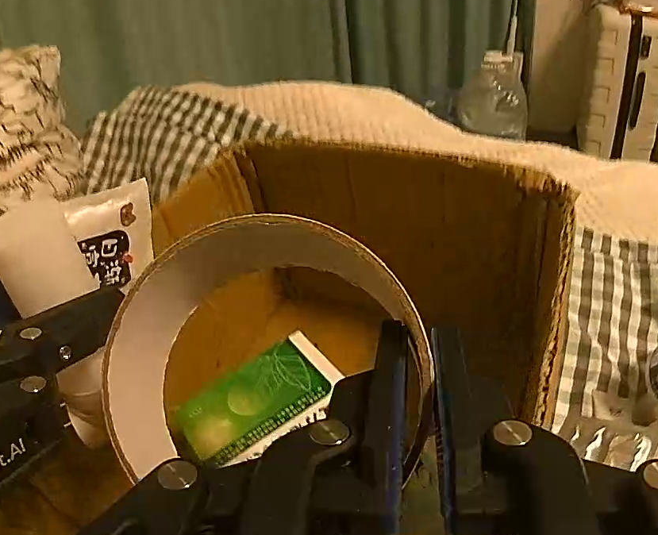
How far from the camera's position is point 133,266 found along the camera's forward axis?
205mm

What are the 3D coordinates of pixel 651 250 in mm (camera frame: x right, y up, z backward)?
(286, 9, -371)

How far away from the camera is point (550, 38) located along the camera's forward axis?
1.703 metres

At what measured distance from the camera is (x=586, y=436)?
0.264 meters

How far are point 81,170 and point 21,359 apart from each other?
1.123ft

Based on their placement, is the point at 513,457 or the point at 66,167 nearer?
the point at 513,457

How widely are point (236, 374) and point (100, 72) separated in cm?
103.4

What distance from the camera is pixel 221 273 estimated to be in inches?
5.53

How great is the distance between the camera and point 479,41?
1864 millimetres

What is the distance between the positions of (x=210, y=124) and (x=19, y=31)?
66.4 centimetres

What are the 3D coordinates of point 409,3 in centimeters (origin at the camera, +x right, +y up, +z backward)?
(32.0, 113.6, -187.6)

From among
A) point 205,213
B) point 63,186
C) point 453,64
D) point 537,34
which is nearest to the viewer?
point 205,213

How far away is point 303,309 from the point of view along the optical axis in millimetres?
394

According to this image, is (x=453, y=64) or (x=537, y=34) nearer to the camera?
(x=537, y=34)

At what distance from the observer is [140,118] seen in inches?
20.42

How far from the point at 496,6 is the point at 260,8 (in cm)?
97.5

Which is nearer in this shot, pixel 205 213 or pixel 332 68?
pixel 205 213

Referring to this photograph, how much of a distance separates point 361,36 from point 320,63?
226 millimetres

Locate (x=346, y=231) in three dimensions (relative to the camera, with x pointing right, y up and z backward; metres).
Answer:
(0.012, 0.024, -0.329)

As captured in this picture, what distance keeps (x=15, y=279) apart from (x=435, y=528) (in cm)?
20.4

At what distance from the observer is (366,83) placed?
2.188 m

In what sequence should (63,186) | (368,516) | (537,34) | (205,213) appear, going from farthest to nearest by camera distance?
1. (537,34)
2. (63,186)
3. (205,213)
4. (368,516)

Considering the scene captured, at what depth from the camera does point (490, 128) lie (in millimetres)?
1480
